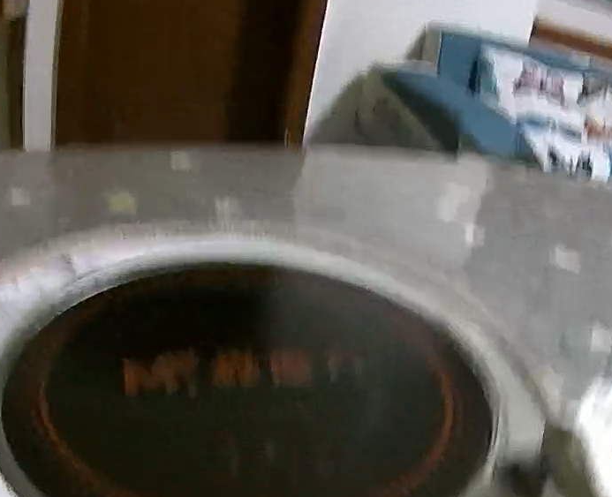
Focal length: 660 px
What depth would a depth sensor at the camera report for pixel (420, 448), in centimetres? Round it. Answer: 25 cm
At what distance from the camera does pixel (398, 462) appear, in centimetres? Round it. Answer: 24 cm
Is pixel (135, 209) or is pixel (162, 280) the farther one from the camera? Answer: Pixel (135, 209)
